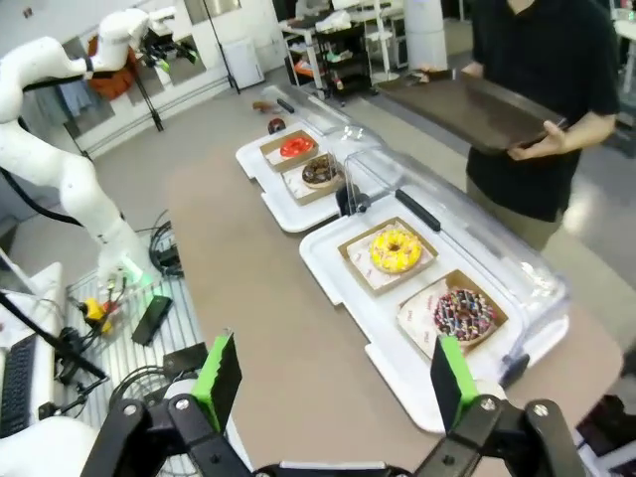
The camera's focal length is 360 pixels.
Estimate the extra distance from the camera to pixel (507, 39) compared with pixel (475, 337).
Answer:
That's about 5 inches.
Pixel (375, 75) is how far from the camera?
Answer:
The depth is 129 inches.
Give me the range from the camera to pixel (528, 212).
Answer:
I'd say 34 inches.
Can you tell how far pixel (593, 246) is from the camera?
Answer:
It's roughly 62 inches from the lens.
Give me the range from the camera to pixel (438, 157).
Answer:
Maybe 92 inches.
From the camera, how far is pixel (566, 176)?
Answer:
The depth is 29 inches.
